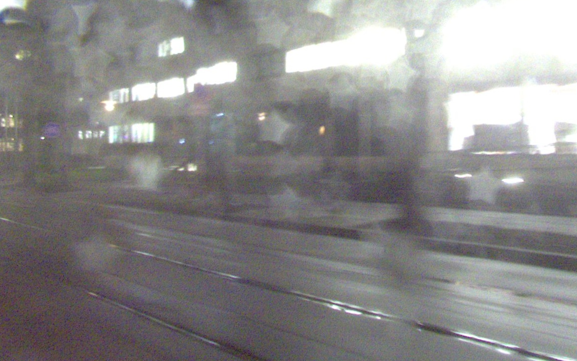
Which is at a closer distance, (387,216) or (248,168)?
(387,216)

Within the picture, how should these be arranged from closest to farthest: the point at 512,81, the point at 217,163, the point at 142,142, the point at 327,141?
the point at 512,81 < the point at 327,141 < the point at 217,163 < the point at 142,142

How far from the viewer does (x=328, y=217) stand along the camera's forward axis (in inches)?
454

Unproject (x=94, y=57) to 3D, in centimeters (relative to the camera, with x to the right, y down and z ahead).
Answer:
(-1043, -650, 2705)

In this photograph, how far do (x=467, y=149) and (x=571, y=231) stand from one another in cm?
919

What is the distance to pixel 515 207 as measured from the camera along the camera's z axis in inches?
490

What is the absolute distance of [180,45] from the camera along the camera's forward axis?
4083cm

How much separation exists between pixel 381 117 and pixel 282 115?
6.44m

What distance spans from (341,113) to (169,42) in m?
19.2

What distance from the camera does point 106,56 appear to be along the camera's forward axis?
1776 inches

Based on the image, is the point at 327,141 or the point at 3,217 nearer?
the point at 3,217

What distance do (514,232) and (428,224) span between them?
151cm

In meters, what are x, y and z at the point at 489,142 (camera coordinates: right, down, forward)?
(8.65, -1.58, 20.83)

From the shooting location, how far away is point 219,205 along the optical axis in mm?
14191

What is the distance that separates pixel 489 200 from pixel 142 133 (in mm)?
33170

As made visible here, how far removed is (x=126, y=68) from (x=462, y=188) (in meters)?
35.4

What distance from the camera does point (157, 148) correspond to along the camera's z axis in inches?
1559

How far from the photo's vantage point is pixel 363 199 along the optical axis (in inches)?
617

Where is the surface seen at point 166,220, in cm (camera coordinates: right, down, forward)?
(-284, 90, 1187)

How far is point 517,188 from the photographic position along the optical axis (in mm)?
13568

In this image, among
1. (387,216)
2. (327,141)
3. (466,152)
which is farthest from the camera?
(327,141)

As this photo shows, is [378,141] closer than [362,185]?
No

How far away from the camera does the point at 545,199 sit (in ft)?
40.3
